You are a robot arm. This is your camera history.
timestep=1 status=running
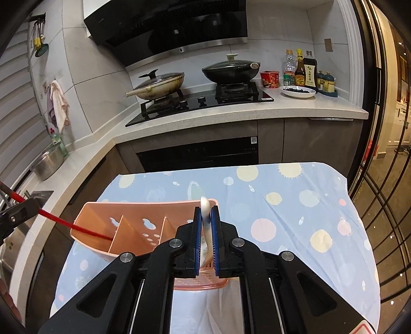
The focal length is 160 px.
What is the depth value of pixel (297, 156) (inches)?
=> approximately 26.9 in
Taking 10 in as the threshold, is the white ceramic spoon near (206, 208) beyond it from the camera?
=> no
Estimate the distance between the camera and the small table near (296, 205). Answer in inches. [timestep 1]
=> approximately 11.1 in
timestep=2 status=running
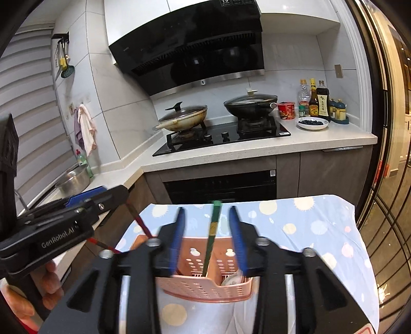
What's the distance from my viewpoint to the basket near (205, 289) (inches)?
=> approximately 7.5 in
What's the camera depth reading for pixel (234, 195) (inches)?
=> approximately 32.2 in
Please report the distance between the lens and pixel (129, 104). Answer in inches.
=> approximately 36.3 in
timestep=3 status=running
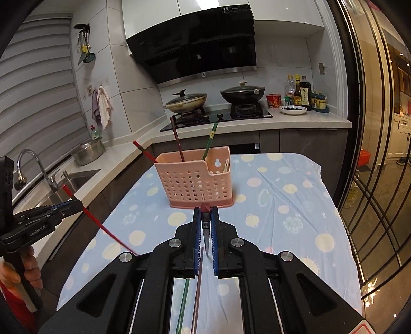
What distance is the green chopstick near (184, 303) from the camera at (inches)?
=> approximately 8.4 in
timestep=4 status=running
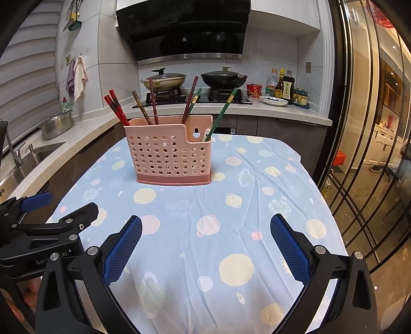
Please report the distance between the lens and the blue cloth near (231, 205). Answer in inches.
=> approximately 12.3 in
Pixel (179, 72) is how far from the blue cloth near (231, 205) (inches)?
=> approximately 51.2 in
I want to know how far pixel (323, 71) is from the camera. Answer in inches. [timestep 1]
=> approximately 25.6 in
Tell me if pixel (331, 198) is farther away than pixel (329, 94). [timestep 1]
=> no
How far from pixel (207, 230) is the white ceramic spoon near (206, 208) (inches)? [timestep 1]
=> approximately 0.7 in
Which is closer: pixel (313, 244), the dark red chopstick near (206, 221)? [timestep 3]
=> the dark red chopstick near (206, 221)
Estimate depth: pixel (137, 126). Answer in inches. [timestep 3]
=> approximately 41.5 in
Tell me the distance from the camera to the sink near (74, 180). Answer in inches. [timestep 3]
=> approximately 29.8 in
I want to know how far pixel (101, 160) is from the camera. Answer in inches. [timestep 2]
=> approximately 34.0 in
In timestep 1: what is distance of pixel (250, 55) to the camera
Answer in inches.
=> approximately 33.7 in
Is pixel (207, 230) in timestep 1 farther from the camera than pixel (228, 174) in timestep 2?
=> no
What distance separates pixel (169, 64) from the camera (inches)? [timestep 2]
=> approximately 34.8 in
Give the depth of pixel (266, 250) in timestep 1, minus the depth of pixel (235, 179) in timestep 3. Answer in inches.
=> -11.3 in
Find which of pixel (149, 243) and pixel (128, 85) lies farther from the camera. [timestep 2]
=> pixel (128, 85)
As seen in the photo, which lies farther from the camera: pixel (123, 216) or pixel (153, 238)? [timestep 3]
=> pixel (123, 216)
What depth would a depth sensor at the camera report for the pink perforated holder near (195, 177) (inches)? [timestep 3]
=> approximately 14.9 in
